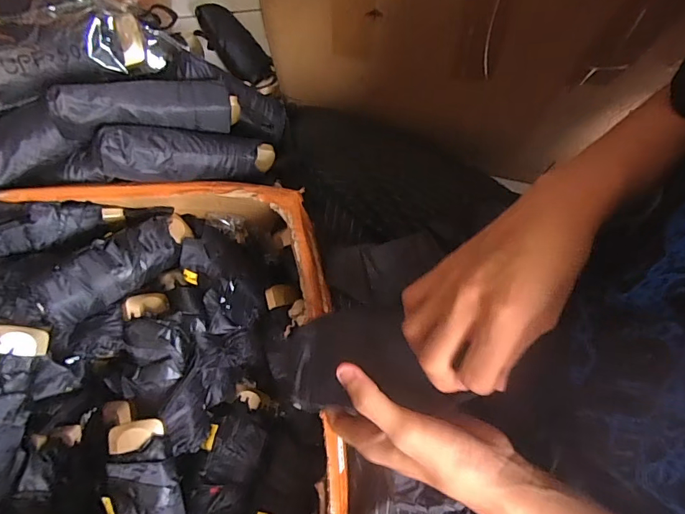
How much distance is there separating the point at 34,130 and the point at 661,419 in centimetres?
58.1

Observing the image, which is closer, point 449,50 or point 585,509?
point 585,509

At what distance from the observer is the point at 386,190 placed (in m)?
0.52

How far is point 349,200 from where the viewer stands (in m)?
0.52

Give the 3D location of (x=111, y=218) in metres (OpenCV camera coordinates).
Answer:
(-0.261, -0.044, 0.497)

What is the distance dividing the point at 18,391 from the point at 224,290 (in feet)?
0.69

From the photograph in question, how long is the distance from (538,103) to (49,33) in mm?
487

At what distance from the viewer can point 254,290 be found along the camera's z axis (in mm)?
495

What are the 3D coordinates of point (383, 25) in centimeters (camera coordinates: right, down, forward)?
(3.9, -22.1, 42.0)

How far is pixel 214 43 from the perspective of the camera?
25.96 inches

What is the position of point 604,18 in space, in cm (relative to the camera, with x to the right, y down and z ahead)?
(21.0, -19.1, 35.2)

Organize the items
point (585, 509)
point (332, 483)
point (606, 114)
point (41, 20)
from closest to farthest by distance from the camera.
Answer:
point (585, 509), point (332, 483), point (41, 20), point (606, 114)

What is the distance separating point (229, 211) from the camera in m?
0.53

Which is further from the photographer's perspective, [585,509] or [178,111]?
[178,111]

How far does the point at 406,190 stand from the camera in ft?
1.71

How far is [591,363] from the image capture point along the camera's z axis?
1.141 ft

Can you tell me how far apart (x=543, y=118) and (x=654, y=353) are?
0.29 metres

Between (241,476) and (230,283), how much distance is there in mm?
205

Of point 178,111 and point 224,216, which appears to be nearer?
point 178,111

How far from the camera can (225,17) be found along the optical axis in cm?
68.8

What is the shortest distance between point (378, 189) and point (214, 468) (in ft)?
1.17

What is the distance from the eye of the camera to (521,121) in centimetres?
49.8

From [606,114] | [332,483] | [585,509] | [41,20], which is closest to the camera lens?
[585,509]
